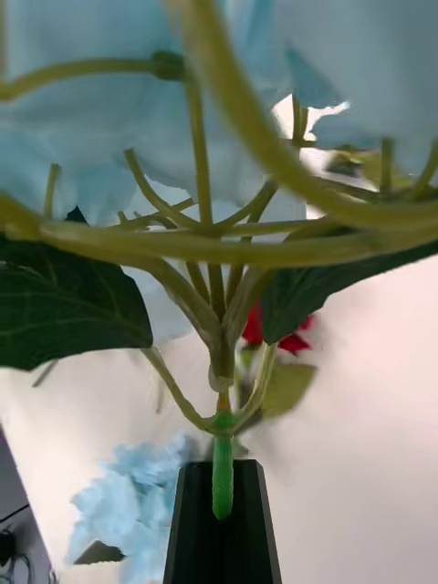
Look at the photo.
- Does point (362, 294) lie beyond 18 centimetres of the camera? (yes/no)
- Yes
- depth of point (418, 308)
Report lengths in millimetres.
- 289 millimetres
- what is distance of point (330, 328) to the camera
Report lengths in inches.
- 12.9 inches
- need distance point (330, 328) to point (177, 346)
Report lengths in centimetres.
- 18.5 centimetres
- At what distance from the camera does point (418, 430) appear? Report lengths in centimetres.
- 27.2 centimetres
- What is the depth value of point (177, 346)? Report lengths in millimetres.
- 430 millimetres
